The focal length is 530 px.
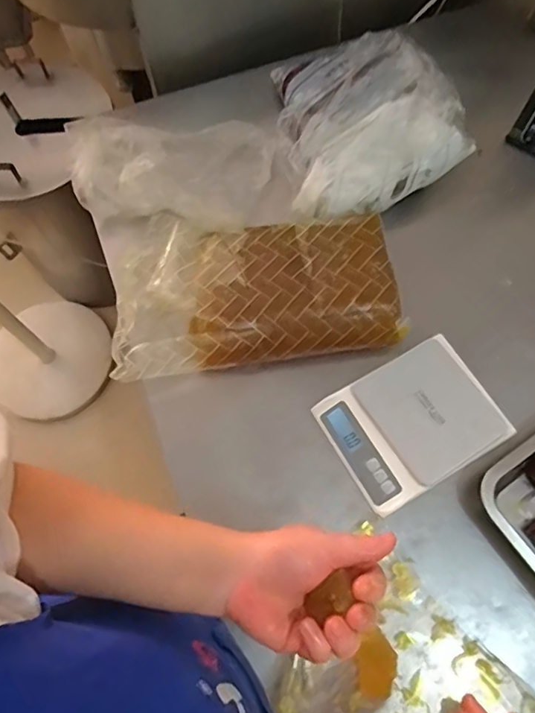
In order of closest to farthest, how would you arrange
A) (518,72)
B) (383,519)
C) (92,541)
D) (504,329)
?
(92,541) → (383,519) → (504,329) → (518,72)

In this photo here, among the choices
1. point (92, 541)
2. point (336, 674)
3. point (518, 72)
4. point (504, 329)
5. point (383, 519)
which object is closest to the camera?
point (92, 541)

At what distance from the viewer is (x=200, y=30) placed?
0.848 metres

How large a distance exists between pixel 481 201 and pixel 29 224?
101.9cm

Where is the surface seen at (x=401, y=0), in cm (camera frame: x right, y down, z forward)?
(22.2, -59.0, 87.6)

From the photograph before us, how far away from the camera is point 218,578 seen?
368 mm

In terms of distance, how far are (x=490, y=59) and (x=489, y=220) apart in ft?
1.200

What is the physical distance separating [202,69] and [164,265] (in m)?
0.461

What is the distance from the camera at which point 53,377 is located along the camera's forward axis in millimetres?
1530

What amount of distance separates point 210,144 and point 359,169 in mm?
241

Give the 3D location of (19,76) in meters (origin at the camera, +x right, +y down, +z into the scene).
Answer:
(-0.589, -0.665, 1.258)

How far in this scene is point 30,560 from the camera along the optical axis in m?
0.339

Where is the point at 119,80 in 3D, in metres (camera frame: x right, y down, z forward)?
(-0.309, -0.574, 1.102)

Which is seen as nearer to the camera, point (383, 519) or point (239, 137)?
point (383, 519)

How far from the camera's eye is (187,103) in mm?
847

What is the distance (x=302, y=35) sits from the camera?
2.932 feet

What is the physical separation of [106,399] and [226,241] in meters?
0.946

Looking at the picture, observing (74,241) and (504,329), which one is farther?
(74,241)

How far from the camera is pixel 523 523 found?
0.601m

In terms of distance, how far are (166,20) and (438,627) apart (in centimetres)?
90.1

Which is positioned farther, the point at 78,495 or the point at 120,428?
the point at 120,428

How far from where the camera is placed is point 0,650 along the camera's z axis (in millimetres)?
210

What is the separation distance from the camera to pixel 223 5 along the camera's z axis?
2.708ft
